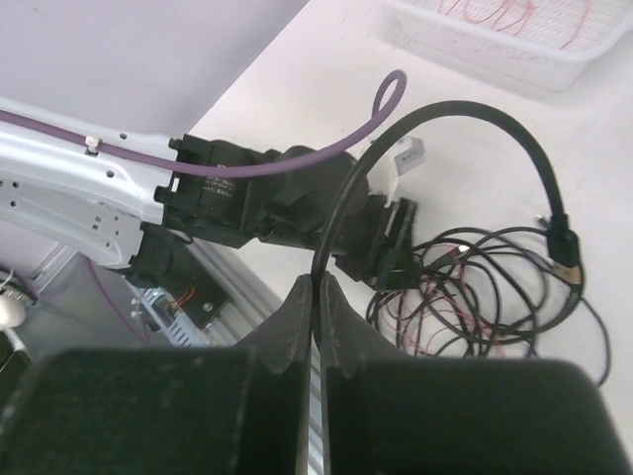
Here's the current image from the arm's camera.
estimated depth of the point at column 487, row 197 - 51 cm
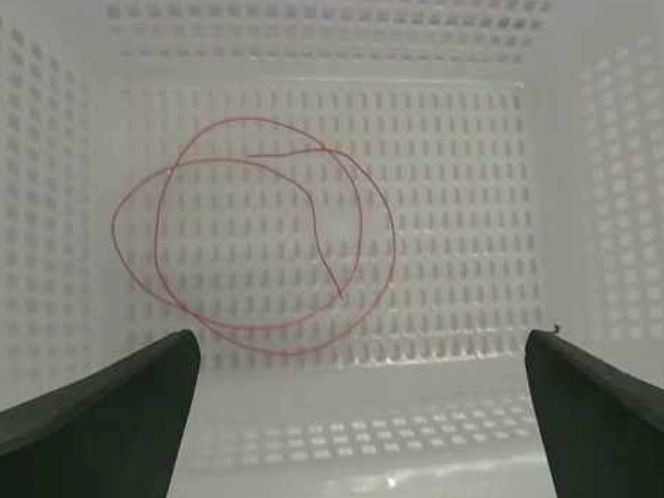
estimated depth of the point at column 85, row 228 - 32 cm
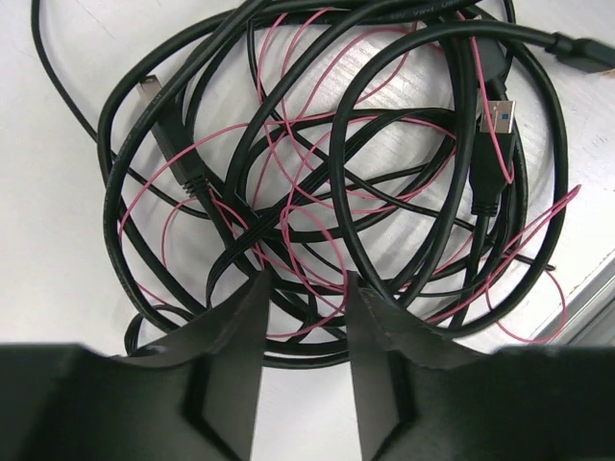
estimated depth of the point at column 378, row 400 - 7 cm
